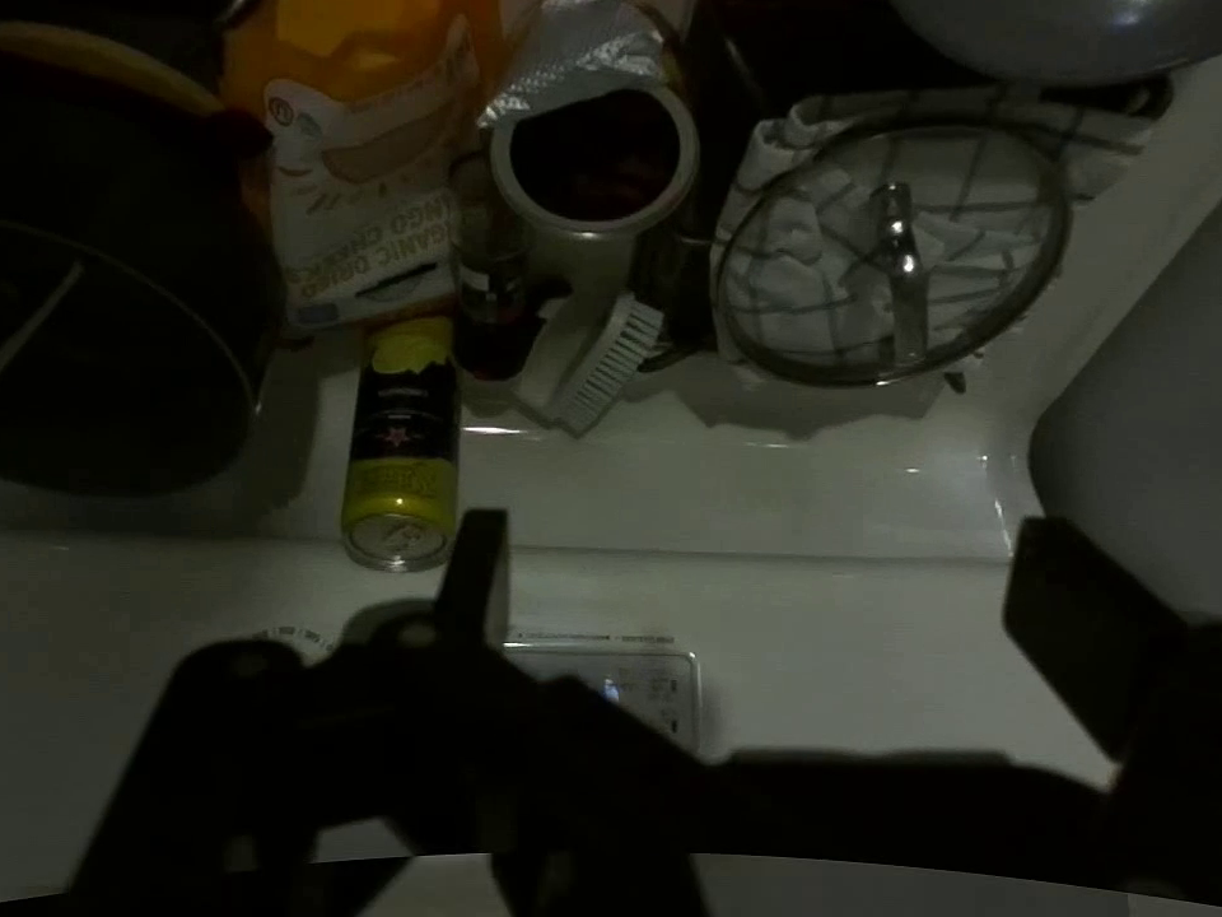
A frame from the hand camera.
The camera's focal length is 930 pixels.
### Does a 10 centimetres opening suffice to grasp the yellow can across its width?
yes

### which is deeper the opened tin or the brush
brush

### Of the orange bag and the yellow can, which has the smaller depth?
orange bag

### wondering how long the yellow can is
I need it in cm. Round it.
14

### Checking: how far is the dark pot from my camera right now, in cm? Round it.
42

